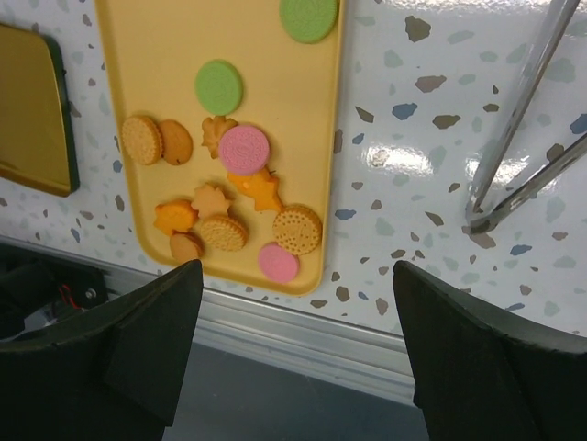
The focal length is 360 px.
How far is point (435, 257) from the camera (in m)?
0.323
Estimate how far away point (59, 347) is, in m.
0.061
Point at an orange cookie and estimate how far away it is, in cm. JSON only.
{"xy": [296, 225], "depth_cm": 33.7}
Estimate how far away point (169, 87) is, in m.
0.332
